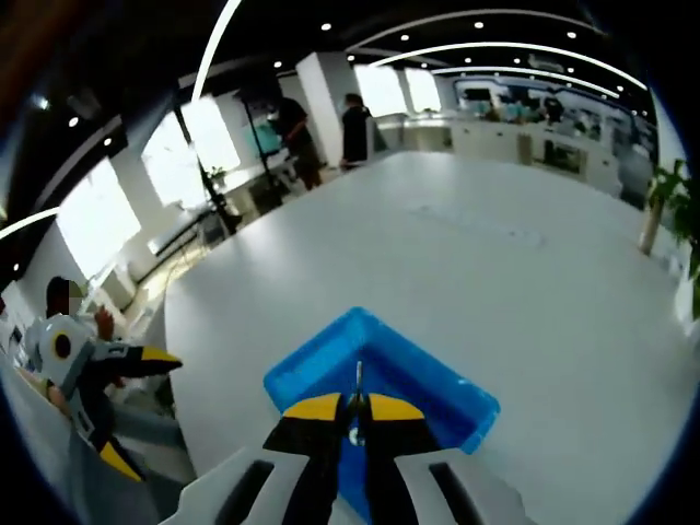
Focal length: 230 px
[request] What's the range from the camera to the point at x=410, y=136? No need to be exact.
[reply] Its depth is about 266 cm.
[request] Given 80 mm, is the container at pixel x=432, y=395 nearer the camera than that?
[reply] no
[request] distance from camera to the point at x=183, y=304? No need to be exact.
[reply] The depth is 44 cm.
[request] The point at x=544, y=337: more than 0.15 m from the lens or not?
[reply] yes
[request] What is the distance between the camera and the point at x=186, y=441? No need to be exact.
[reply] The depth is 19 cm.
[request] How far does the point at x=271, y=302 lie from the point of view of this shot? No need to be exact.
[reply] Depth: 36 cm.
